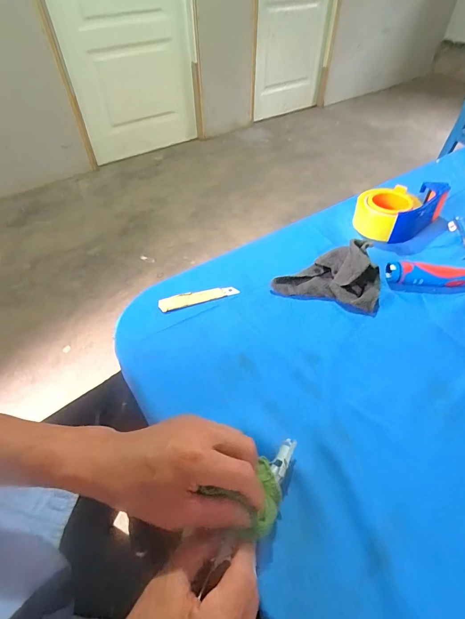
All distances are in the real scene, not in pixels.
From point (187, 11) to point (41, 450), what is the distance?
1.79m

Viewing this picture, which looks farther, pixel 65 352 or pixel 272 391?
pixel 65 352

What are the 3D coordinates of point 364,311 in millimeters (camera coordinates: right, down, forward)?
(183, 3, 466)

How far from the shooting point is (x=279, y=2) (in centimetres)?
196.1

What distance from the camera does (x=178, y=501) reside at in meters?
0.26

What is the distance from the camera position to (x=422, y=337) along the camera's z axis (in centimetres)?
44.0

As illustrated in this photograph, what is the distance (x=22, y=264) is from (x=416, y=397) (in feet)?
5.37

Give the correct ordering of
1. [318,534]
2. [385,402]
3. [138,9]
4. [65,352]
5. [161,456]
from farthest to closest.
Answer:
1. [138,9]
2. [65,352]
3. [385,402]
4. [318,534]
5. [161,456]

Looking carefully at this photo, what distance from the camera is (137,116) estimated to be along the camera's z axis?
7.164 feet

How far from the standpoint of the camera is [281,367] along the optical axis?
1.363ft

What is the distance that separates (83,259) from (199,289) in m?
1.24

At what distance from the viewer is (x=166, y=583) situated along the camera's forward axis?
0.25 m

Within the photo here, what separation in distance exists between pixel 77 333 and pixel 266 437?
1.06m

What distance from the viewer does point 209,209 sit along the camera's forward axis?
1757 mm

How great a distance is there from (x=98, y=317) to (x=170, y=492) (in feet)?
3.80

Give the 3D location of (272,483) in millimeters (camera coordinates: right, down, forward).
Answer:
(37, 159, 308)

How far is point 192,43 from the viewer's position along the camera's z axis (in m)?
1.70

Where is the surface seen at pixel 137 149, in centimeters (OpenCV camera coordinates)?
(-67.7, -114.6, 240.8)

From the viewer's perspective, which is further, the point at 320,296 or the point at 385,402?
the point at 320,296

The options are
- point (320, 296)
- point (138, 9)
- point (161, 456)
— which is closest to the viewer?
point (161, 456)

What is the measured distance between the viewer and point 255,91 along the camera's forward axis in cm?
228.1

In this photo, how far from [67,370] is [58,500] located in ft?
2.73
